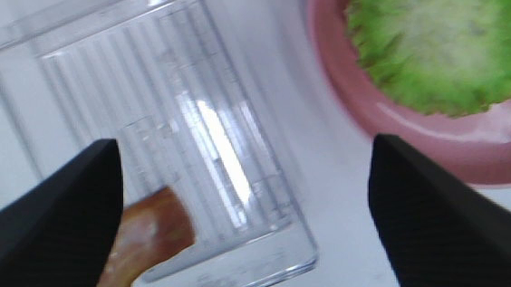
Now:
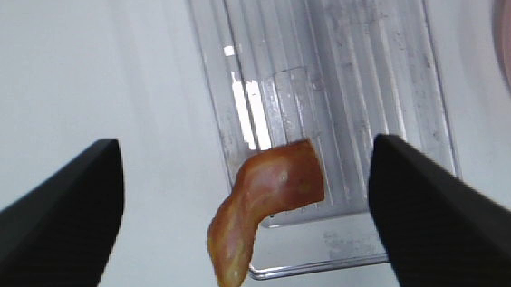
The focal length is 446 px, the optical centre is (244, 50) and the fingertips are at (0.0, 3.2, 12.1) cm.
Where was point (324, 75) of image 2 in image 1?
[171, 121]
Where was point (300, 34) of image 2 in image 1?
[138, 86]
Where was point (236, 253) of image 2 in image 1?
out of view
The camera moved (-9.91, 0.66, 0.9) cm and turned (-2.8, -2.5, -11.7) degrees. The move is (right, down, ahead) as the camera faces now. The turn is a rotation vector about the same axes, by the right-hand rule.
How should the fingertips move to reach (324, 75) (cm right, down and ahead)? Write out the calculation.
Match in image 1: (171, 121)
Lens distortion: small
Without the rotation = (171, 121) rotated by (2.8, 2.5, 11.7) degrees = (181, 84)
Shift in x = 181 - 324 = -143 px
Pixels from centre = 181 - 244 = -63 px
Depth = (focal length * move right - pixels from centre * move ahead) / shift = (446 * (-9.91) - (-63) * 0.9) / (-143) = (-4419.86 - (-56.7)) / (-143) = -4363.16 / (-143) = 30.5 cm
Right of the camera = (x - centre x) * depth / focal length = (324 - 244) * 30.5 / 446 = 5.5 cm
Down from the camera = (y - centre y) * depth / focal length = (75 - 50) * 30.5 / 446 = 1.7 cm
From the fingertips = (right, down, depth) - fingertips = (5.5, 1.7, 30.5) - (0.0, 3.2, 12.1) = (5.5, -1.5, 18.4) cm
Between the fingers? no
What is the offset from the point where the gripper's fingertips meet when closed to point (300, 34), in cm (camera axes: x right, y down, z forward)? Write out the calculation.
Match in image 1: (138, 86)
Lens distortion: small
Without the rotation = (138, 86) rotated by (2.8, 2.5, 11.7) degrees = (156, 44)
Shift in x = 156 - 300 = -144 px
Pixels from centre = 156 - 244 = -88 px
Depth = (focal length * move right - pixels from centre * move ahead) / shift = (446 * (-9.91) - (-88) * 0.9) / (-144) = (-4419.86 - (-79.2)) / (-144) = -4340.66 / (-144) = 30.1 cm
Right of the camera = (x - centre x) * depth / focal length = (300 - 244) * 30.1 / 446 = 3.8 cm
Down from the camera = (y - centre y) * depth / focal length = (34 - 50) * 30.1 / 446 = -1.1 cm
From the fingertips = (right, down, depth) - fingertips = (3.8, -1.1, 30.1) - (0.0, 3.2, 12.1) = (3.8, -4.3, 18.0) cm
Between the fingers? no
